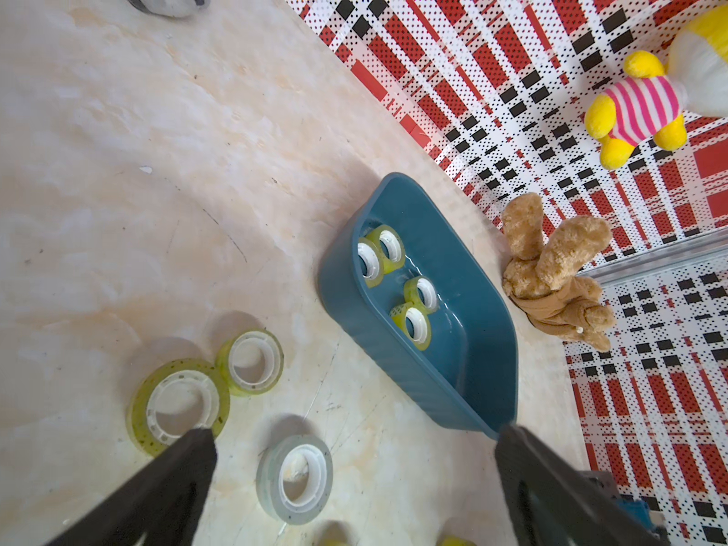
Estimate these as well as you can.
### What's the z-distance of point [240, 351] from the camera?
8.1 in.

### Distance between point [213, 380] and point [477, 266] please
11.8 in.

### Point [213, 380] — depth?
6.9 in.

